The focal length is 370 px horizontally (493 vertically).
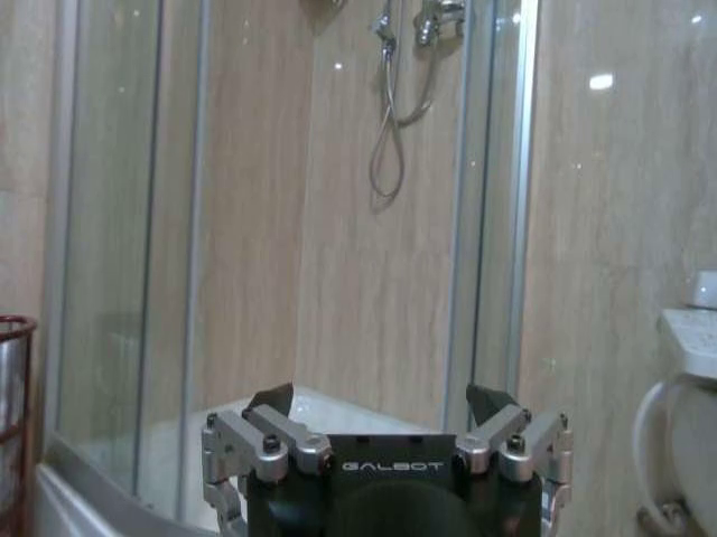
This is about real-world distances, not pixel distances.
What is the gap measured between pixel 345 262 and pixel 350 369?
0.295 meters

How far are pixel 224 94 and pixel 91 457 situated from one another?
2.673ft

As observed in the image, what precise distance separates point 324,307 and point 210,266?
1.472 feet

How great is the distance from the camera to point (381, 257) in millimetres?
1292

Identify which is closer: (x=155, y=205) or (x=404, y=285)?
(x=155, y=205)

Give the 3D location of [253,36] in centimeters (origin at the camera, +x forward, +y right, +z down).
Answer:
(120.9, -36.2, -60.5)

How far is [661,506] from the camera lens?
2.560 feet

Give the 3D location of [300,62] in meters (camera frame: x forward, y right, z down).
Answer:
(1.392, -0.236, -0.621)

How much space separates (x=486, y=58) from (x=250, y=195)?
0.814 metres

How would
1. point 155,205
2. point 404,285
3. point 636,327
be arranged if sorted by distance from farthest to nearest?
point 404,285 → point 636,327 → point 155,205

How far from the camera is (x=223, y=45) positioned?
1121 mm

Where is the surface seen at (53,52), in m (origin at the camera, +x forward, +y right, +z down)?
(0.792, -0.675, -0.372)

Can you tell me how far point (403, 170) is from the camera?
1271 mm

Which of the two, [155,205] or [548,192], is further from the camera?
[548,192]

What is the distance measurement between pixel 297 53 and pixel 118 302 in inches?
37.66

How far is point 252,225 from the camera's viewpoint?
125.0cm

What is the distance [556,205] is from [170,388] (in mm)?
1005

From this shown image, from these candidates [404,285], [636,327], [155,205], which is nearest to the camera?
[155,205]

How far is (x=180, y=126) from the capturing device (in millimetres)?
650

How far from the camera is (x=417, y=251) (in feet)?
4.040

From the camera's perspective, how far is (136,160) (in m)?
0.727

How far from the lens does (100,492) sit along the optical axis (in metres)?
0.704
